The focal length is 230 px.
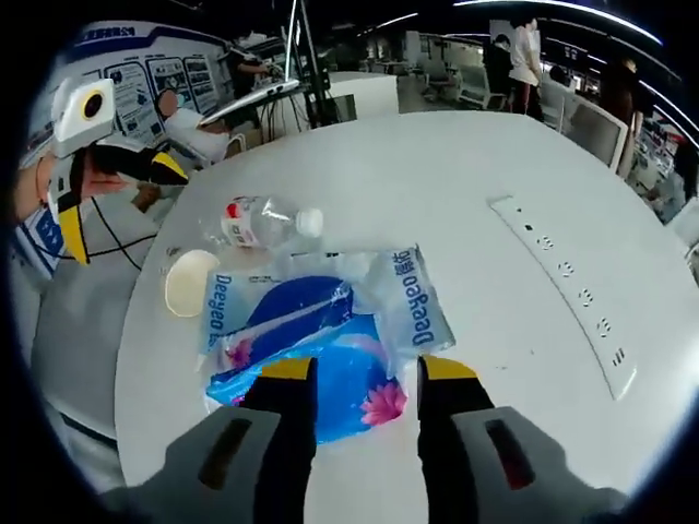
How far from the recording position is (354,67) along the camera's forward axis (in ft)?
11.880

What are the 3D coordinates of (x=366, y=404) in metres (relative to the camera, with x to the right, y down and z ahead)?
(0.002, 0.095, 0.123)

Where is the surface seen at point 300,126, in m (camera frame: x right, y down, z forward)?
(-0.483, -0.998, 1.559)

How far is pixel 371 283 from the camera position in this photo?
7.84 inches

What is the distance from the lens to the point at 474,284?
195 mm

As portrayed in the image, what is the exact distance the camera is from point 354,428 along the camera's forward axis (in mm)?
118

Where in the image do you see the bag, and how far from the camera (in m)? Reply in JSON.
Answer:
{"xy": [317, 329], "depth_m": 0.146}

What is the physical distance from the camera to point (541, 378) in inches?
4.89

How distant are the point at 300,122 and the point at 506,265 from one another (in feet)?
5.918

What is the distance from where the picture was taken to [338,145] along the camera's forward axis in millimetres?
439

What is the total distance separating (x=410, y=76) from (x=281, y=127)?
402.5cm

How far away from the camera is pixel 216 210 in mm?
341

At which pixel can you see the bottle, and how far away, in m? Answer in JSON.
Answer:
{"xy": [263, 225], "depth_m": 0.224}

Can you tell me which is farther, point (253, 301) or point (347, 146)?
point (347, 146)

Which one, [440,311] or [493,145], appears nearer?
[440,311]

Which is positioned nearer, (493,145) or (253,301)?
(253,301)

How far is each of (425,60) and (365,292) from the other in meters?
5.172

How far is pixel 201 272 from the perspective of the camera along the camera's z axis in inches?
7.66

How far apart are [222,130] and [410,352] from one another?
173.8cm
